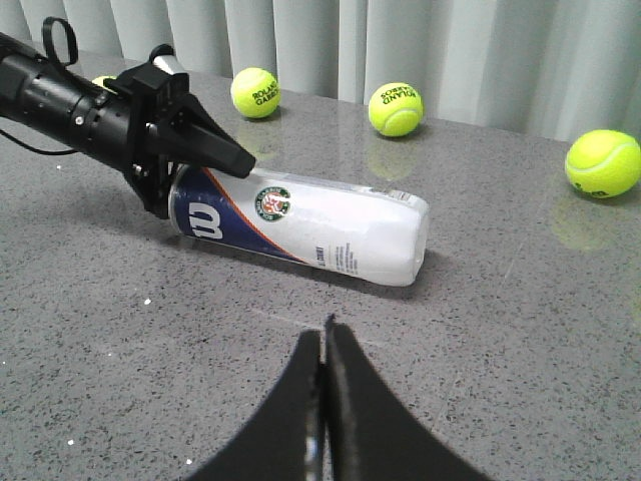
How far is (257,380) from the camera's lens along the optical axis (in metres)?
0.325

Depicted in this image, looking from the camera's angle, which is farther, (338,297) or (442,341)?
(338,297)

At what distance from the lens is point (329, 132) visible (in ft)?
2.145

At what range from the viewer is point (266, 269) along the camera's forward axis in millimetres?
418

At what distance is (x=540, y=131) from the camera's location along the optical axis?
0.665 metres

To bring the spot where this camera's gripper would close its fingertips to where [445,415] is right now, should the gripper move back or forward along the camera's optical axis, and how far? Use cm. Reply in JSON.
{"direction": "forward", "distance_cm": 18.5}

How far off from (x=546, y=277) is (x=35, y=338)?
39.5 cm

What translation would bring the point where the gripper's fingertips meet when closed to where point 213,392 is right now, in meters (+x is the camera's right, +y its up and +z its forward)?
(-0.069, -0.073, 0.201)

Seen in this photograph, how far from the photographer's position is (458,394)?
1.028 ft

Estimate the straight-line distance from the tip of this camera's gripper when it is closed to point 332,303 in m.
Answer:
0.269

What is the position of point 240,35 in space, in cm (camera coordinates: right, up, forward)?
(-12.6, 31.8, 81.7)

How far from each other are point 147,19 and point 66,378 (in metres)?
0.804

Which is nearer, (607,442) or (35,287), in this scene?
(607,442)

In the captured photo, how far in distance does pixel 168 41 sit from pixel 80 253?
645 millimetres

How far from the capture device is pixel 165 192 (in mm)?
414

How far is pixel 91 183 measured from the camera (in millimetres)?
545

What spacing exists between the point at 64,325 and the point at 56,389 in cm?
6.0

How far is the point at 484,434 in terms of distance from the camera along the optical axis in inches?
11.44

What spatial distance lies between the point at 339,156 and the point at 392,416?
1.745ft

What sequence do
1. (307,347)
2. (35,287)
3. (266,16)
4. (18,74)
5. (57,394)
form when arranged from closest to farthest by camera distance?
(307,347), (57,394), (18,74), (35,287), (266,16)

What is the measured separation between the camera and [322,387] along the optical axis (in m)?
0.089

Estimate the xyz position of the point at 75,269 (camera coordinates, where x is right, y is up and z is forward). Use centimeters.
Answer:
(-20.6, -3.4, 42.4)

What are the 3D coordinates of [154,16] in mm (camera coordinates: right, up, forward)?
(-305, 399, 935)

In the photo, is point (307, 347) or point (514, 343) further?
point (514, 343)

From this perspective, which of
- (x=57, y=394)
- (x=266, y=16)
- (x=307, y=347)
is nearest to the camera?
(x=307, y=347)

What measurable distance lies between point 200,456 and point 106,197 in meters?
0.325

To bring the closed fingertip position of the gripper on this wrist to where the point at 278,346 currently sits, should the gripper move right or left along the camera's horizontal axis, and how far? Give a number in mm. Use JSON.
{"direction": "left", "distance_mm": 30}
